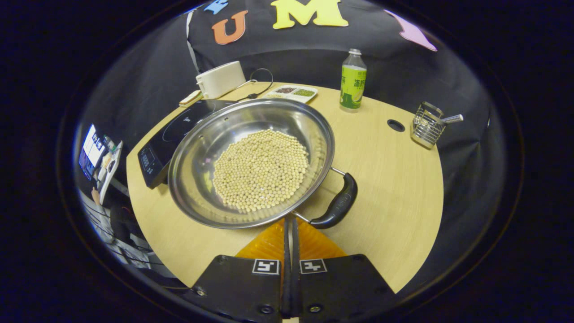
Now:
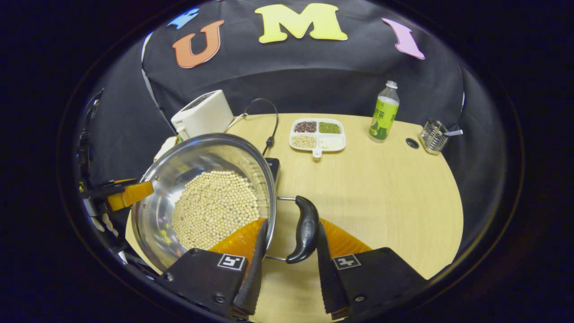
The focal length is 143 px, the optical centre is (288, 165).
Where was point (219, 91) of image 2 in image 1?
[237, 62]
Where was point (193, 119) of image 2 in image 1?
[209, 77]
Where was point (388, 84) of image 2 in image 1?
[349, 50]
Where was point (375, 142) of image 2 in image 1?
[344, 111]
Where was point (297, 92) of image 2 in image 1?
[301, 68]
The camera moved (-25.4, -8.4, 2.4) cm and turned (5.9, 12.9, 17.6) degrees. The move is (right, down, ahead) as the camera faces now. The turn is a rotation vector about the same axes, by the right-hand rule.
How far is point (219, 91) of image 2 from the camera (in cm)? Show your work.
Same point in image 1: (237, 62)
Lens distortion: too large to triangulate
Depth ≈ 42.4 cm
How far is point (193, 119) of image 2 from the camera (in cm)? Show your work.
Same point in image 1: (209, 77)
Lens distortion: too large to triangulate
Depth ≈ 32.9 cm
